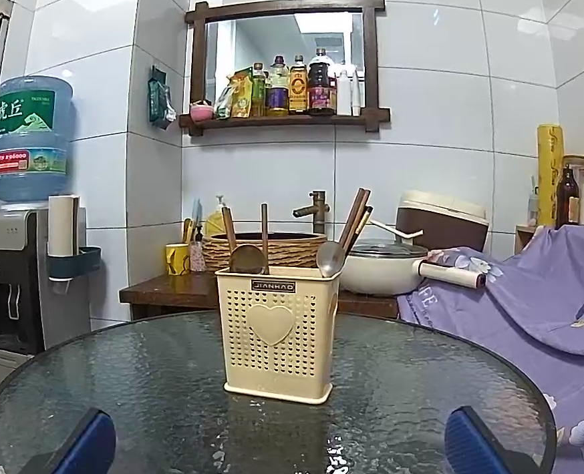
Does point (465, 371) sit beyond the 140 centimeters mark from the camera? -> no
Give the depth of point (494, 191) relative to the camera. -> 142.1 centimeters
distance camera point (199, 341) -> 71.1 centimeters
